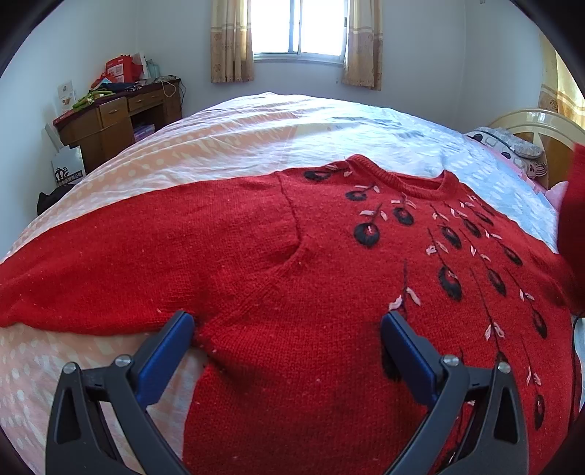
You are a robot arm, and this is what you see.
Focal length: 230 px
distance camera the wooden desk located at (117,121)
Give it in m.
Maybe 0.977 metres.
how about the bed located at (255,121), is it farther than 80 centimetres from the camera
Nope.
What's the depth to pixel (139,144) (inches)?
It's roughly 13.4 inches from the lens.
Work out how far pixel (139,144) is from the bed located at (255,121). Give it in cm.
~24.5 centimetres
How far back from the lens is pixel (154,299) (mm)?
Pixel (154,299) sits about 110 millimetres away.
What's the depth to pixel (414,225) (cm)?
About 17.6 centimetres from the camera.
